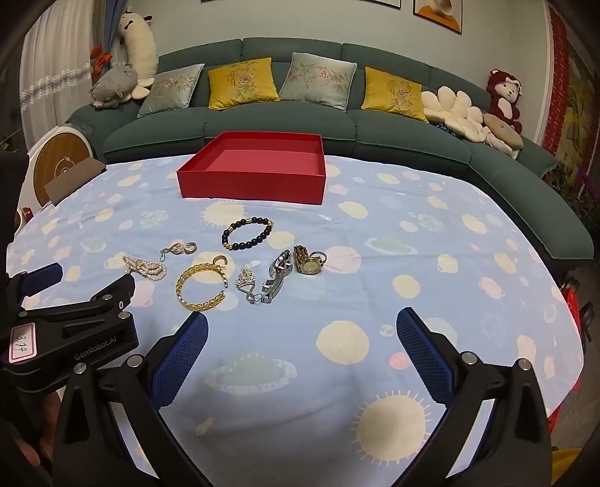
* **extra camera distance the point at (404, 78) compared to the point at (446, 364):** 1168 mm
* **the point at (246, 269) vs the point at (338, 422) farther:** the point at (246, 269)
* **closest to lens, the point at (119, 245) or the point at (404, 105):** the point at (119, 245)
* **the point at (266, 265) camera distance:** 257 mm
